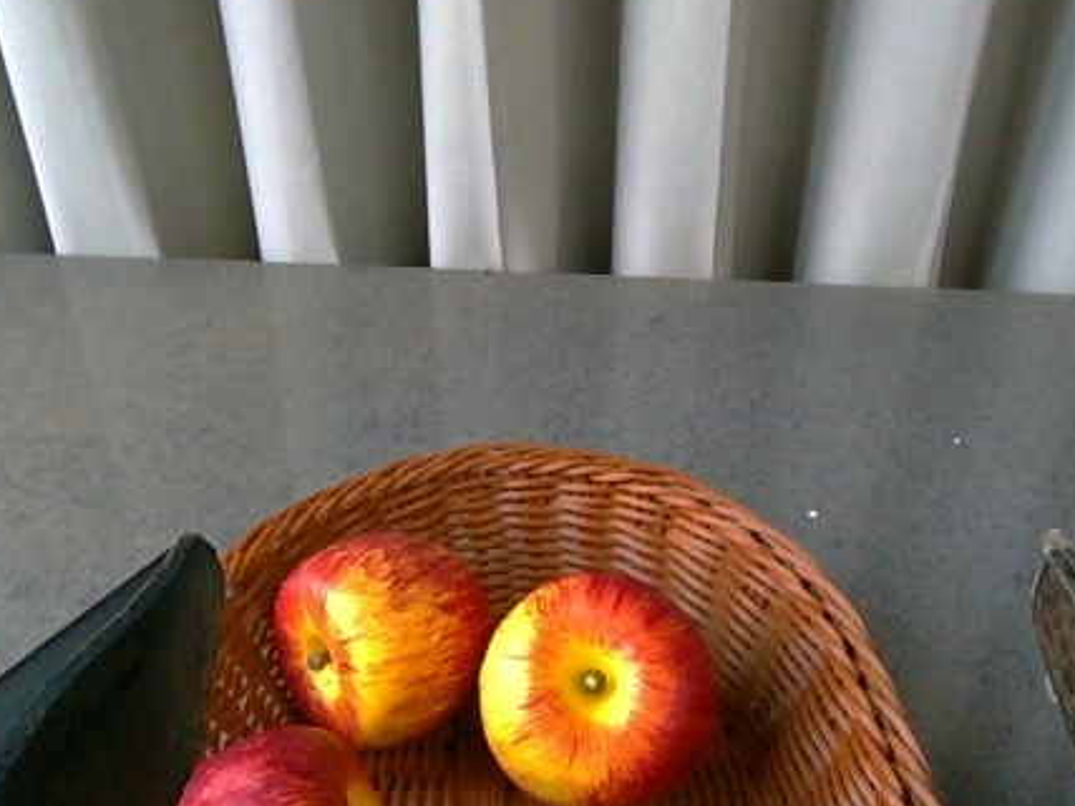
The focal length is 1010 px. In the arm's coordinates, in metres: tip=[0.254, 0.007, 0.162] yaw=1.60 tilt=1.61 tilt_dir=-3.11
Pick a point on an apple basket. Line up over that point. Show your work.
Apple basket: at (829, 625)
Spot straight below the gripper: below the image
Error right in the image ≈ 0.092 m
Error up in the image ≈ 0.162 m
Image right, in the arm's axes = (cos(yaw), sin(yaw)) = (cos(1.60), sin(1.60)) = (-0.029, 1.000)
Image up, in the arm's axes = (-sin(yaw), cos(yaw)) = (-1.000, -0.029)
Move = error right * image right + error up * image up = 0.092 * (-0.029, 1.000) + 0.162 * (-1.000, -0.029) = (-0.165, 0.087) m
Goal = tip + move = (0.254, 0.007) + (-0.165, 0.087) = (0.089, 0.094) m
Length of the move = sqrt((-0.165)^2 + 0.087^2) = 0.187 m
Lined up before moving (within 0.02 m)? 0.187 >= 0.02, so no
